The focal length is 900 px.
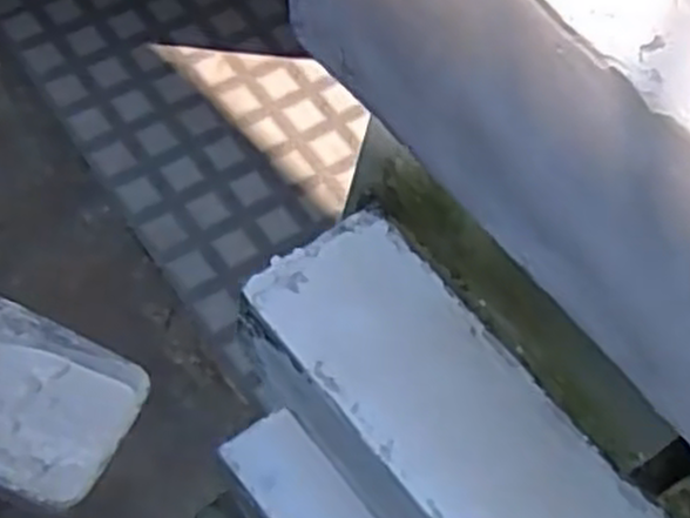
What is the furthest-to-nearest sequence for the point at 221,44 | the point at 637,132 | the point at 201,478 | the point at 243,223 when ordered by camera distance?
the point at 221,44, the point at 243,223, the point at 201,478, the point at 637,132

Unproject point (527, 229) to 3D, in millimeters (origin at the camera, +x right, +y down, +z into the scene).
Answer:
(48, -8, 243)

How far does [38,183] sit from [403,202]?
143.3cm

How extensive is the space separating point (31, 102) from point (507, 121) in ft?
5.740

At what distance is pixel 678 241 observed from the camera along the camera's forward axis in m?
0.199

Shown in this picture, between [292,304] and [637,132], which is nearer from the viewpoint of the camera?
[637,132]

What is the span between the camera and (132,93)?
6.164 ft

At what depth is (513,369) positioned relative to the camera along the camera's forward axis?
1.516 feet

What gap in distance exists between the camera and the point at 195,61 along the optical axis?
1938 millimetres

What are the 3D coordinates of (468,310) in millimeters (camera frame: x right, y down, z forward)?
(64, 27, 473)

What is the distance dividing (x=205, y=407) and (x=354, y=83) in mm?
1392

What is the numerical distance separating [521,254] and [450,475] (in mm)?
211

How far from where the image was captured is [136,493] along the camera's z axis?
150.9 centimetres

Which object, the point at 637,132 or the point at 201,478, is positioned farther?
the point at 201,478

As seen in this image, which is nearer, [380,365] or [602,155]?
[602,155]

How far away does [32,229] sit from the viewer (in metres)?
1.700

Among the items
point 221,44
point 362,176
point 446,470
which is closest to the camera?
point 446,470

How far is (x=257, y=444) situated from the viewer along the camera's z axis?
0.715 meters

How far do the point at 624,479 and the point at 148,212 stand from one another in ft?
4.668

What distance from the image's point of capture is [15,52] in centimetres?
185.6

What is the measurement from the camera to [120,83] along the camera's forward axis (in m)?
1.890

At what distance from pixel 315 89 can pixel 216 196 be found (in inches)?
13.22

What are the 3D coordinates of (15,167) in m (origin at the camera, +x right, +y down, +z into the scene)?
(-0.646, -0.179, 1.752)
